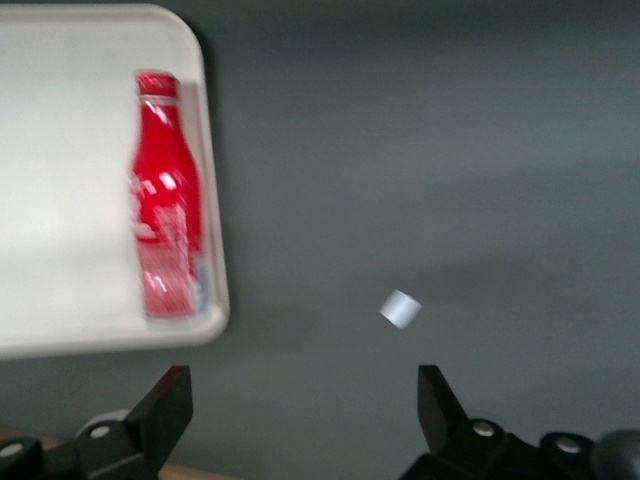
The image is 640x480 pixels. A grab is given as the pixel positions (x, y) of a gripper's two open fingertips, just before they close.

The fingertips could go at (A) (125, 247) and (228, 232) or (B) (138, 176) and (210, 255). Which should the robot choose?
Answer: A

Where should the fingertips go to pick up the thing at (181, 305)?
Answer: [[124, 228], [225, 205]]

